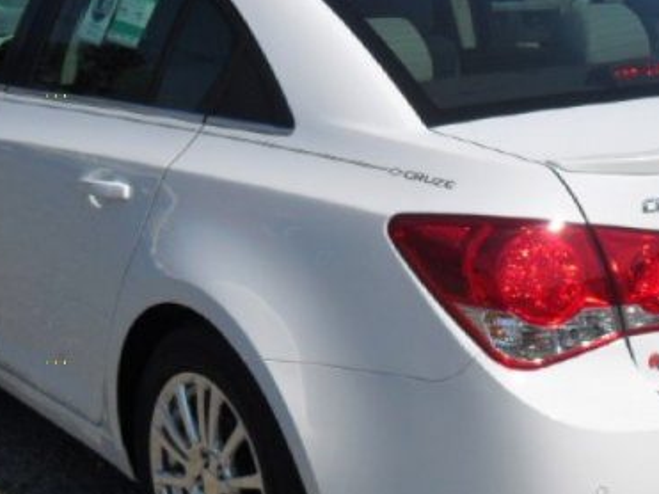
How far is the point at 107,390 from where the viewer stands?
13.1 feet

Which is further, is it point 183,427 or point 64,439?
point 64,439

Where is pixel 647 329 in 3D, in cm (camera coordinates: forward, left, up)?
(302, -61, -16)

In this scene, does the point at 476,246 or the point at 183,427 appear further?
the point at 183,427

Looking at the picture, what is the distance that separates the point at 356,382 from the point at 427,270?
29cm

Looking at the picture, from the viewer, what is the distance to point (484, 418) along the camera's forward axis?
297 cm

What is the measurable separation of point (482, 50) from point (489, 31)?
11 centimetres

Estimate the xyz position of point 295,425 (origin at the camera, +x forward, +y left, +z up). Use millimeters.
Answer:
(3253, 69, -368)

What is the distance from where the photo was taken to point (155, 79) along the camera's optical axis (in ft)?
13.0

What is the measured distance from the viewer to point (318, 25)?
3564mm

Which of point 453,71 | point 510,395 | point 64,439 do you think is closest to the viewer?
point 510,395

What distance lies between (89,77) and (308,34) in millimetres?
891

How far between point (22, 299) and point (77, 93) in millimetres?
591

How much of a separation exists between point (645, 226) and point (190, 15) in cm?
142

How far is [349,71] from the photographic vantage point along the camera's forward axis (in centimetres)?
344

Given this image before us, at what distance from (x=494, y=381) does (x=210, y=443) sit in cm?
90

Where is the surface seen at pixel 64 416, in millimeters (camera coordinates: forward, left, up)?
(4276, 711, -457)

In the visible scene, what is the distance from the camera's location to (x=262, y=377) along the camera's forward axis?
331cm

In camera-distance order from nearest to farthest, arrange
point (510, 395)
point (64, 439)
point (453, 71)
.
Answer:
1. point (510, 395)
2. point (453, 71)
3. point (64, 439)

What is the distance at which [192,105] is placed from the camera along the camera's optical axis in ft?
12.5

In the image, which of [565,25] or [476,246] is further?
[565,25]

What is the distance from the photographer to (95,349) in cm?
400

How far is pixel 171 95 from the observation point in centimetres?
389
